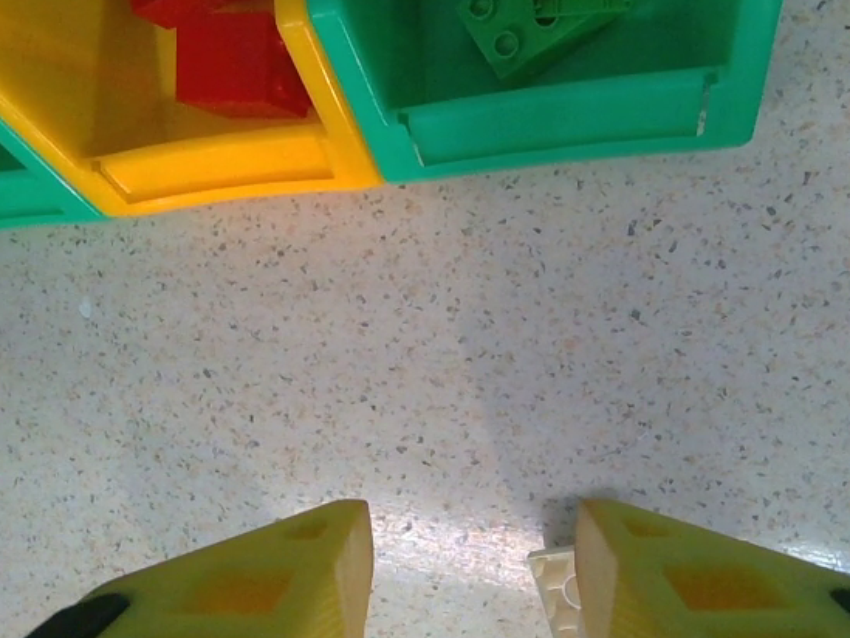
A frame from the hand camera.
Does a leftward nudge carry the orange-yellow container near (78,73) toward the centre or away from the centre of the image? away from the centre
Which way should a virtual pan shift the view, right or left, so that the red lego brick near (236,70) drifts toward the edge? right
Pulling the red lego brick near (236,70) to centre it in the picture: is the leading edge its right or left side? right
